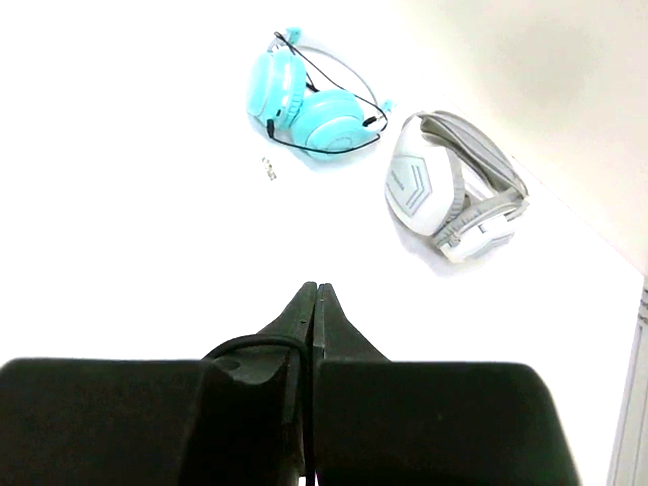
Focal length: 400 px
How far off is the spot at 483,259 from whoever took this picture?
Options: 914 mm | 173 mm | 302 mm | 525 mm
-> 525 mm
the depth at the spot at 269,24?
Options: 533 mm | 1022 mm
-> 533 mm
